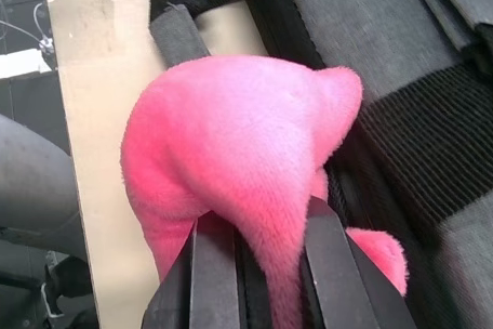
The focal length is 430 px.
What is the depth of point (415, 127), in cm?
12.3
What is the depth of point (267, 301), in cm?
6.5
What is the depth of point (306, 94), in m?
0.089
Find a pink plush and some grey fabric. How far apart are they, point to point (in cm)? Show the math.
Pink plush: pixel (232, 136), depth ≈ 7.5 cm
Grey fabric: pixel (175, 34), depth ≈ 18.4 cm
Gap across the image ≈ 5.8 cm
Depth gap = 18.4 − 7.5 = 10.9 cm
Total distance = √(gap across the image² + depth gap²) = √(5.8² + 10.9²) = 12.3 cm
